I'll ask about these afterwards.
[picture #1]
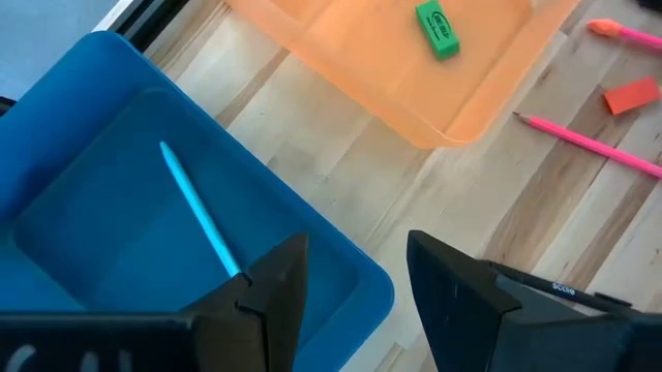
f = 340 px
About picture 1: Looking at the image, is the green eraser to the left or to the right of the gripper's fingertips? right
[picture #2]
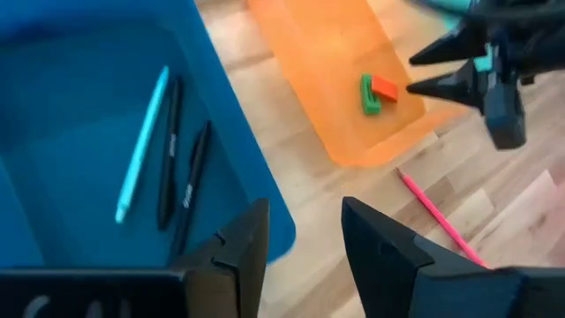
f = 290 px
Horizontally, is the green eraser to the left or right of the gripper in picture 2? right
